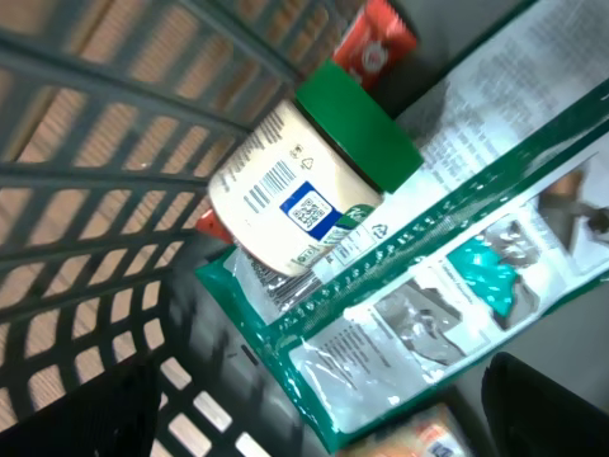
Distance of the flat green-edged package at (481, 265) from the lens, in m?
The camera is 0.210 m from the flat green-edged package at (481, 265).
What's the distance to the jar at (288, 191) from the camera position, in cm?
Estimated at 17.0 cm.
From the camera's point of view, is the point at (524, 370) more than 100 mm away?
no
